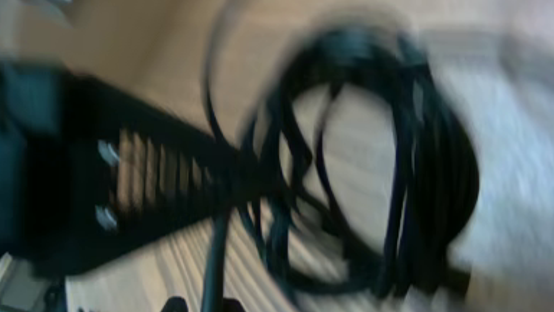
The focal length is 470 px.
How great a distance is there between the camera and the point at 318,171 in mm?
296

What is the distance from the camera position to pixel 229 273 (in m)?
0.324

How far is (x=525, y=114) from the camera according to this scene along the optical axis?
21.0 cm

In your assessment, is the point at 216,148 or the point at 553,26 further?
the point at 553,26

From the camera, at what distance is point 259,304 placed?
0.286 m

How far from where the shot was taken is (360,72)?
146mm

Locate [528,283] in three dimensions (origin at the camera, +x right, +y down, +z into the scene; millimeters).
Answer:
(88, 45, 181)

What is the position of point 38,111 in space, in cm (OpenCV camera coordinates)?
(-6.2, -1.2, 11.4)

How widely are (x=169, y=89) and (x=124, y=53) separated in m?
0.217

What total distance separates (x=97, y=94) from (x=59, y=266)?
5.2 cm

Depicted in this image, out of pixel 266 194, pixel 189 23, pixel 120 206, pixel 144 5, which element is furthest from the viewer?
pixel 144 5

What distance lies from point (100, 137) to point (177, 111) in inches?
17.01

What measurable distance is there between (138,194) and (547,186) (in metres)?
0.151

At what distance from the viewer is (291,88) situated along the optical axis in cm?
16.3

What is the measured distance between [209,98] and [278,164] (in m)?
0.338

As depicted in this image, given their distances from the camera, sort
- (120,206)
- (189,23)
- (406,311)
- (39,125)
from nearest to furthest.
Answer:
(39,125) < (120,206) < (406,311) < (189,23)

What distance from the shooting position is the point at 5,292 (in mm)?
1773

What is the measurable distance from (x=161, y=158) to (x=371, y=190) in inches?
5.56

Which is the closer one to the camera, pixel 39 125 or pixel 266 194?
pixel 39 125

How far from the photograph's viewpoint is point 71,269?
132 millimetres

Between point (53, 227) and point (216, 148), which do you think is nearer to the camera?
point (53, 227)

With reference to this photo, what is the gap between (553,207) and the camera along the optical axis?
7.32 inches

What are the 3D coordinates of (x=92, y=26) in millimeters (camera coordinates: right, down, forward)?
(-309, -218, 745)
